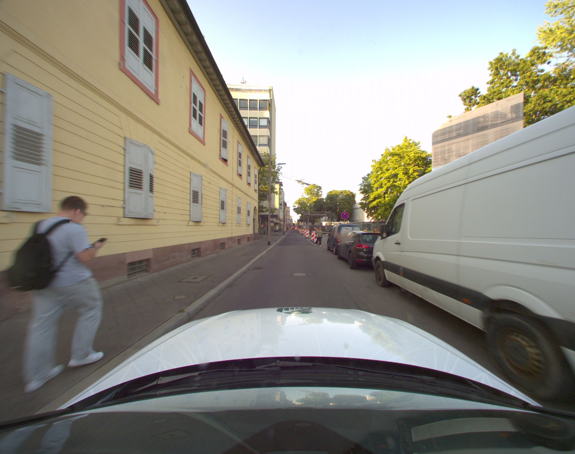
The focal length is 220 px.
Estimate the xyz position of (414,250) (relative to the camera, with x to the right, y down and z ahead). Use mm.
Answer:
(2268, 445, 3975)

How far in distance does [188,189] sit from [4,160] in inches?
217

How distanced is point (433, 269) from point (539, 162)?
73.6 inches

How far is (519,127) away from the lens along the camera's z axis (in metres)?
2.33

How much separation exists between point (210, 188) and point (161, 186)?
13.4ft

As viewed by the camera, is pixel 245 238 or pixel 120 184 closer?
pixel 120 184

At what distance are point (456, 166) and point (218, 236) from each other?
1126 cm

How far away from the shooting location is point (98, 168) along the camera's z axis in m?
4.75

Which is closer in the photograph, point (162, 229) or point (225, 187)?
point (162, 229)

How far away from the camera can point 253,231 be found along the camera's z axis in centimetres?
2213

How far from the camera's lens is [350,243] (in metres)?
8.30

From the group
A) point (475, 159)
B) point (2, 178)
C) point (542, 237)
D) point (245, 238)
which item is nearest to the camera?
point (542, 237)

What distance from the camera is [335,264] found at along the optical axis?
8919mm

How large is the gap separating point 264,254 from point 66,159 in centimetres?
940

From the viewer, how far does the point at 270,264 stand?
9.17 metres

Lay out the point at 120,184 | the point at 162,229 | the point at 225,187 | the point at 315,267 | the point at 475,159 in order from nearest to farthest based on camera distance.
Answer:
the point at 475,159 < the point at 120,184 < the point at 162,229 < the point at 315,267 < the point at 225,187

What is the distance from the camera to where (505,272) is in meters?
2.19

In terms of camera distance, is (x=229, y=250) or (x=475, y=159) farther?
(x=229, y=250)

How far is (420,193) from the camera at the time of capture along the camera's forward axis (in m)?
3.97

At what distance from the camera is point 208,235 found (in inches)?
429

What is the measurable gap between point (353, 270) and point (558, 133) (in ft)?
20.6

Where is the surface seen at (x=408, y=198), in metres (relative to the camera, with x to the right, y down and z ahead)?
(2.40, -0.54, 4.41)

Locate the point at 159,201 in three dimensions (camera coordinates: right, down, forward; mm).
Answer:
(-4236, -773, 6908)
